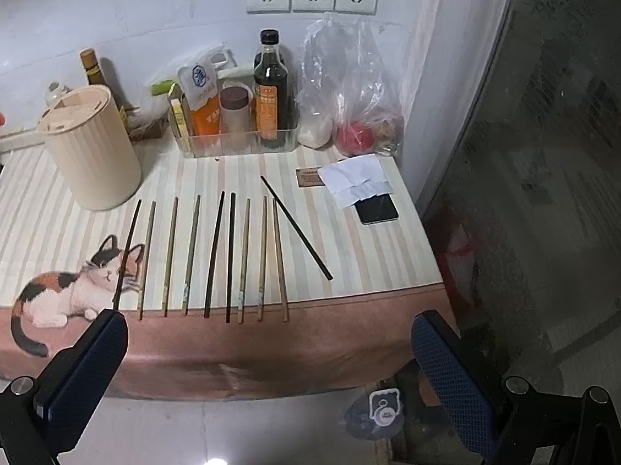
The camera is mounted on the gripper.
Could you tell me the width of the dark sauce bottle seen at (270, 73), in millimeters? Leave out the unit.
61

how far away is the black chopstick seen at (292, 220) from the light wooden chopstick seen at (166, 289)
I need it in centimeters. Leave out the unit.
23.7

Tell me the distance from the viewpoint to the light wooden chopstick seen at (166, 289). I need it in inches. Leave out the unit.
19.6

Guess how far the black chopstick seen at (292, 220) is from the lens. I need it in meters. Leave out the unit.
0.576

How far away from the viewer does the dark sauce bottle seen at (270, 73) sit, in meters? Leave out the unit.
0.571

